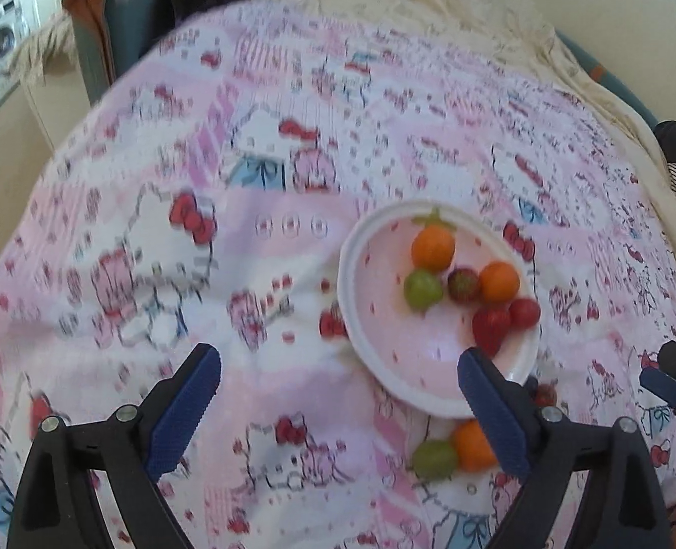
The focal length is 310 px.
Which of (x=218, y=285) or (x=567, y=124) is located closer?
(x=218, y=285)

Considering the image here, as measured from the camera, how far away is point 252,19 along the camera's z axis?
1.171ft

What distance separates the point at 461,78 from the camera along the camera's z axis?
46.6cm

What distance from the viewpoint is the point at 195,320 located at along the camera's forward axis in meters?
0.201

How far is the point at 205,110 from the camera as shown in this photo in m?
0.261

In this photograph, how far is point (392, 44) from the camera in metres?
0.516

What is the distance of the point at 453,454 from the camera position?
18.1cm

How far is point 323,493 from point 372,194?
0.248 m

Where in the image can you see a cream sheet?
(436, 0)

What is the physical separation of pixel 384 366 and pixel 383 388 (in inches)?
0.68

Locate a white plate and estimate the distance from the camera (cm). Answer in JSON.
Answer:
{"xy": [361, 251], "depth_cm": 24.8}

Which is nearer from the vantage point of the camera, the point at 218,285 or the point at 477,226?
the point at 218,285

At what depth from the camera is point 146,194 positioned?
0.208 m

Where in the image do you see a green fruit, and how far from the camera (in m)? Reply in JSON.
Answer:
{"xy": [434, 459], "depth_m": 0.178}

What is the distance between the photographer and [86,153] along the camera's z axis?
0.200m

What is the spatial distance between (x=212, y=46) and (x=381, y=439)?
0.456m

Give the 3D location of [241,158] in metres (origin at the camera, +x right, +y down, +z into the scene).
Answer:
(-0.087, -0.104, 0.256)

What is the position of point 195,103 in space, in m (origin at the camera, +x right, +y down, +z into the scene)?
(-0.148, -0.175, 0.261)

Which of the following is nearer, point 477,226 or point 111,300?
point 111,300

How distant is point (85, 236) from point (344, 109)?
31.3 cm
